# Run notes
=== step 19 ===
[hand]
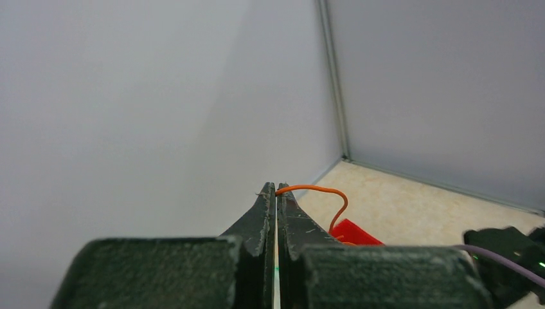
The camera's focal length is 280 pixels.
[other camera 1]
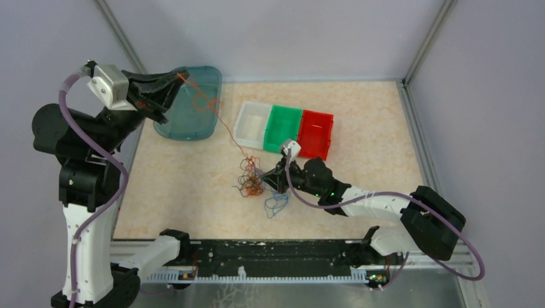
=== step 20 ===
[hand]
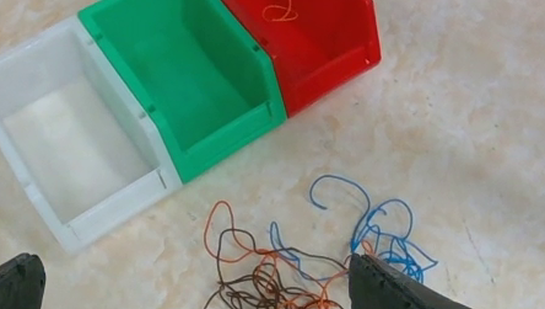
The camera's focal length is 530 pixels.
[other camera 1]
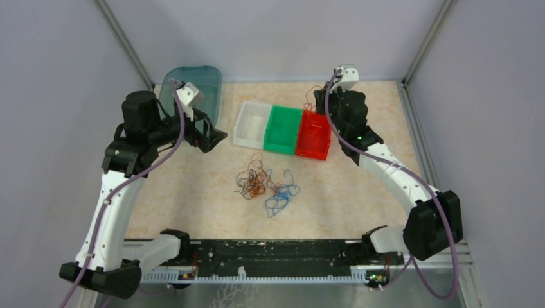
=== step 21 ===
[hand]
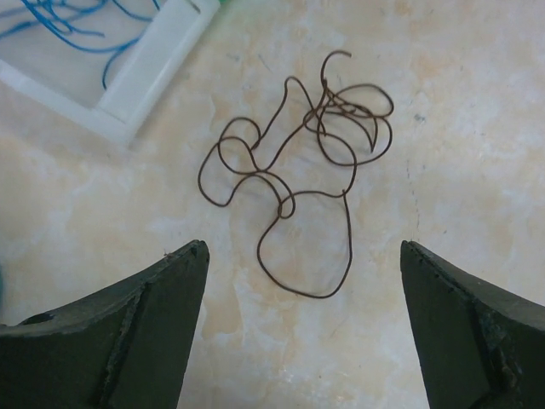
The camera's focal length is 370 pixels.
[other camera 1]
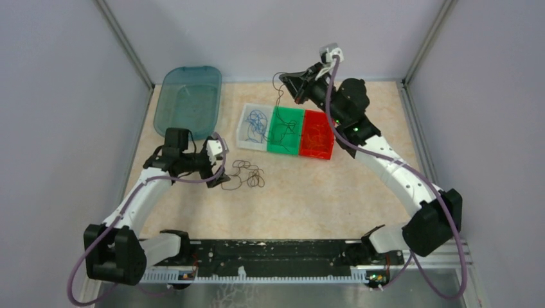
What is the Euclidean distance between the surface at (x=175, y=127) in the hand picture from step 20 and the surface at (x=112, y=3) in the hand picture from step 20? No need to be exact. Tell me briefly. Roughly 5 inches.
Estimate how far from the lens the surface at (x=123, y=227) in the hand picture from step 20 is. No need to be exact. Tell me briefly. Its depth is about 19 inches.
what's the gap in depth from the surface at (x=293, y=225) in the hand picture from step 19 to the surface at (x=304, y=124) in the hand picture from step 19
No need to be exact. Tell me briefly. Looks like 36 inches.
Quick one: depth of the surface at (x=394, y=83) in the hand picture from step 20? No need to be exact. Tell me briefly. Roughly 23 inches.
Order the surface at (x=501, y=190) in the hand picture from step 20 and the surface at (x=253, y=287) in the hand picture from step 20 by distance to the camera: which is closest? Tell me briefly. Going with the surface at (x=253, y=287) in the hand picture from step 20.
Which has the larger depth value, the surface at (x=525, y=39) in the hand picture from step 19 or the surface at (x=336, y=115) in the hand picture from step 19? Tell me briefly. The surface at (x=336, y=115) in the hand picture from step 19, I'd say.
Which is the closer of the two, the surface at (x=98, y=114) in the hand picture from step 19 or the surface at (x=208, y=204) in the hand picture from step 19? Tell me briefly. The surface at (x=98, y=114) in the hand picture from step 19 is nearer.
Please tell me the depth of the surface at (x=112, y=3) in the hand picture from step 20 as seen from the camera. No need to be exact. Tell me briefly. Estimated at 19 inches.
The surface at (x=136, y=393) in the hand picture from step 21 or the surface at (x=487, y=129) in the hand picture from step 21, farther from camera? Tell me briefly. The surface at (x=487, y=129) in the hand picture from step 21 is farther.
